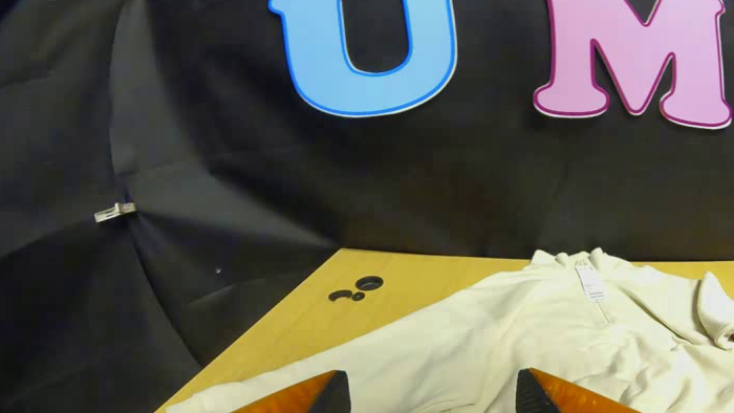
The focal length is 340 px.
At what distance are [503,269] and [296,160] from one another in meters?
0.463

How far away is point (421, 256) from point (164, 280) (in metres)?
0.601

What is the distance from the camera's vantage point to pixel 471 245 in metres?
0.621

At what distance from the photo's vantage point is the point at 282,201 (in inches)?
28.10

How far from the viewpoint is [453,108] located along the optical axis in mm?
485

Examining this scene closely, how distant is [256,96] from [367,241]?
0.408 meters

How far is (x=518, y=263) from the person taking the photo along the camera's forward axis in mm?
585

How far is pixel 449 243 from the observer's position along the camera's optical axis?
2.102 ft

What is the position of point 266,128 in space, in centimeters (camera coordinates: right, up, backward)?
(-20.3, 17.5, -63.2)

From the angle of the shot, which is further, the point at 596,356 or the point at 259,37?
the point at 259,37

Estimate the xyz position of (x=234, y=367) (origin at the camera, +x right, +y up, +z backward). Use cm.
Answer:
(-21.2, -26.3, -42.4)

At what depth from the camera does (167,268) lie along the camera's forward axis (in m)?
0.681

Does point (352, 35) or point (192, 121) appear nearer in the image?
point (352, 35)

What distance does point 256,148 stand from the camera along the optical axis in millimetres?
662

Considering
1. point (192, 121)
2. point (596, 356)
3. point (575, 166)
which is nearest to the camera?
point (596, 356)

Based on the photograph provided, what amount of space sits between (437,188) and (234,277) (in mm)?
537

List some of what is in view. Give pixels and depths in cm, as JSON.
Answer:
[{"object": "garment", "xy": [569, 346], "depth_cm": 33.4}]

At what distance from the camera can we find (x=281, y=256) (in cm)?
76.3
